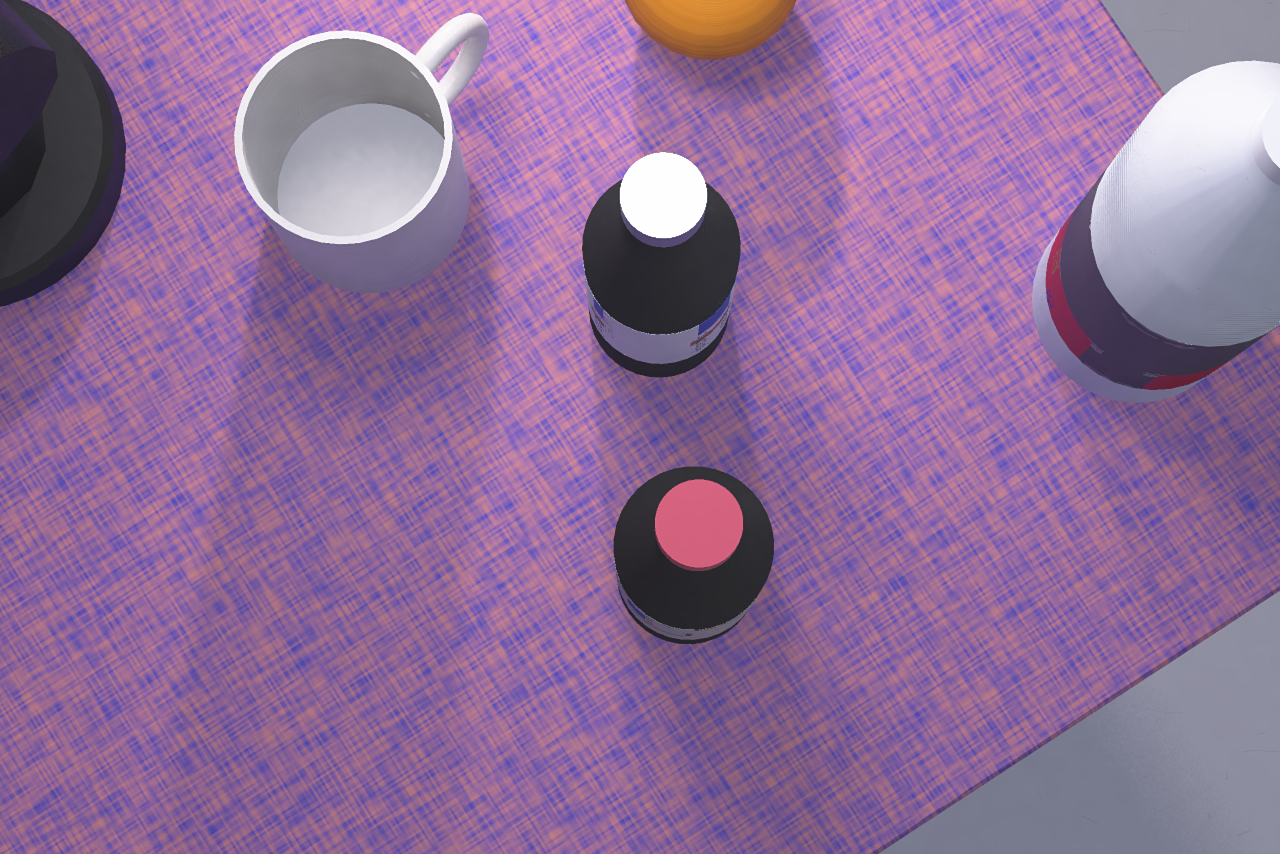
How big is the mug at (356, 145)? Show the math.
Actual size ≈ 8.9 cm
Endpoints: (235, 131), (462, 158)
Apparent size = √((462 − 235)² + (158 − 131)²) = 229 px
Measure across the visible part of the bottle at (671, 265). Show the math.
Actual size ≈ 5.8 cm
Endpoints: (584, 265), (738, 265)
Apparent size = 738 − 584 = 154 px
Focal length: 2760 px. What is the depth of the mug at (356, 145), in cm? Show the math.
Depth = focal length × actual size ÷ apparent size = 2760 × 8.9 ÷ 229 = 107.3 cm
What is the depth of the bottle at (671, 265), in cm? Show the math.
Depth = focal length × actual size ÷ apparent size = 2760 × 5.8 ÷ 154 = 103.9 cm
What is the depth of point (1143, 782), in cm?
180.5
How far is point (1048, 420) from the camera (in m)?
1.175
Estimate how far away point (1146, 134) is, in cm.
94.8
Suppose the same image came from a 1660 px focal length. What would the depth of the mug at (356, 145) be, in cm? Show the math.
Depth = focal length × actual size ÷ apparent size = 1660 × 8.9 ÷ 229 = 64.5 cm
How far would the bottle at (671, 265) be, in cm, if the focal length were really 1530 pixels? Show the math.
Depth = focal length × actual size ÷ apparent size = 1530 × 5.8 ÷ 154 = 57.6 cm
